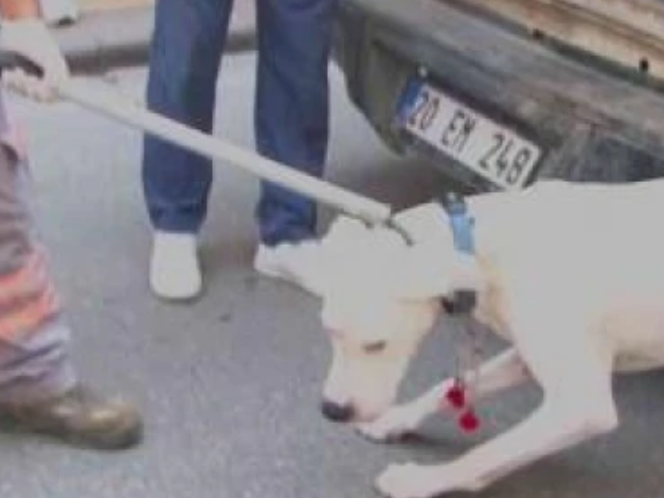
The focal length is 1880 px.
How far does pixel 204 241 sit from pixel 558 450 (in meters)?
1.67

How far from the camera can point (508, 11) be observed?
4.39 metres

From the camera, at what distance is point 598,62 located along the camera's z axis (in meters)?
4.12

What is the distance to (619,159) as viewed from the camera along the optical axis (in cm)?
379

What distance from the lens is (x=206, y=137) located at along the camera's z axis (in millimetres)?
3352

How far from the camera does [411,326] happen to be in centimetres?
328

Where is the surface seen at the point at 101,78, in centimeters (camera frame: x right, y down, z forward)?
(-79, -59, 649)

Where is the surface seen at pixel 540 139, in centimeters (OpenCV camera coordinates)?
(45, -24, 400)

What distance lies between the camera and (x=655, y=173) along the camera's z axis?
3731 mm

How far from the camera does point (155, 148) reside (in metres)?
4.60

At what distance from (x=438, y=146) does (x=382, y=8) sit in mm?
461

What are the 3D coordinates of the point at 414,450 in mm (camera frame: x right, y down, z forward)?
(168, 407, 3797)

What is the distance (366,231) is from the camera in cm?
334

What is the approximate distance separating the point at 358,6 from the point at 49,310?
1301 mm

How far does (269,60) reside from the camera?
4490mm

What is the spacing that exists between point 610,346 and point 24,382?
119 cm
